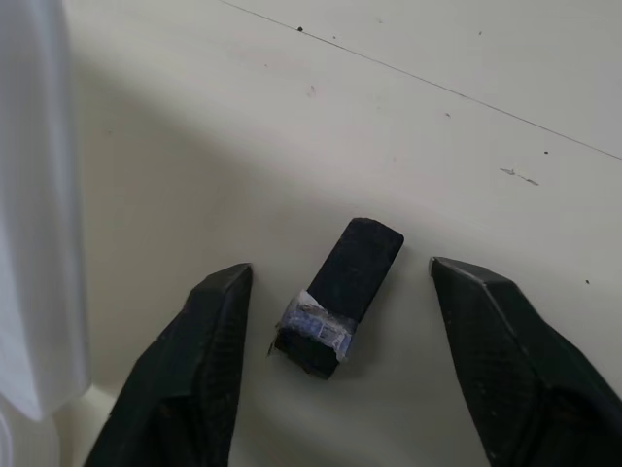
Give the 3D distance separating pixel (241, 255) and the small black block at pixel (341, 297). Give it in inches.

That's roughly 1.2 inches.

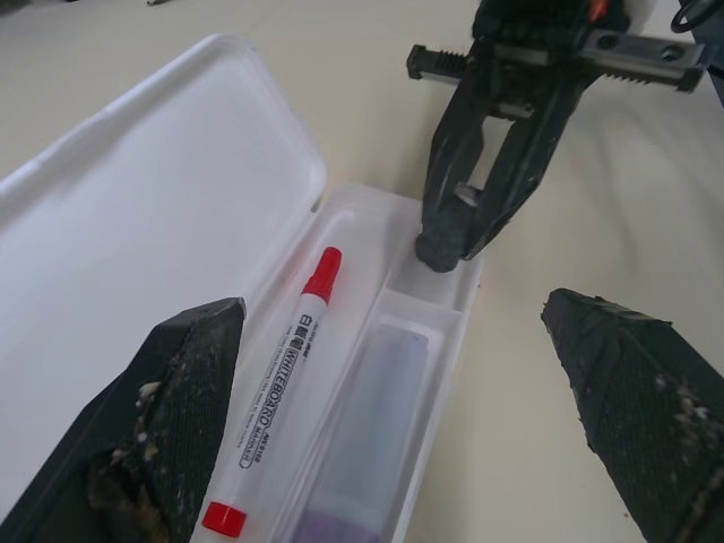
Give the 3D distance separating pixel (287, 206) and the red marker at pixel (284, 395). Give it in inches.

That's roughly 3.9 inches.

